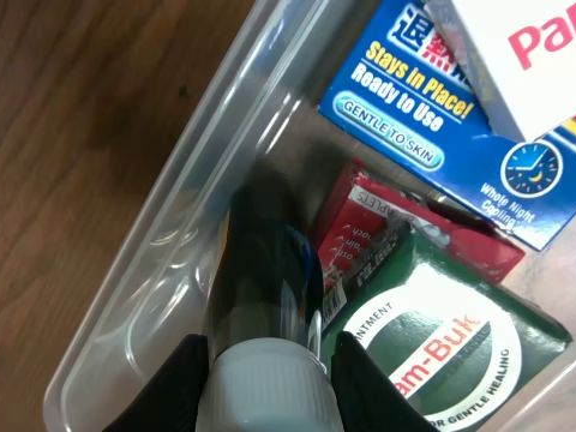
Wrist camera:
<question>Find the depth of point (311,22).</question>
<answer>16.7 cm</answer>
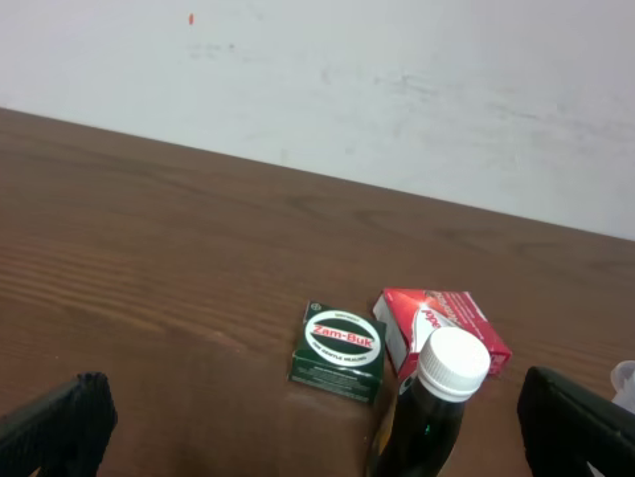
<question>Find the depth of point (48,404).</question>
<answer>7.3 cm</answer>
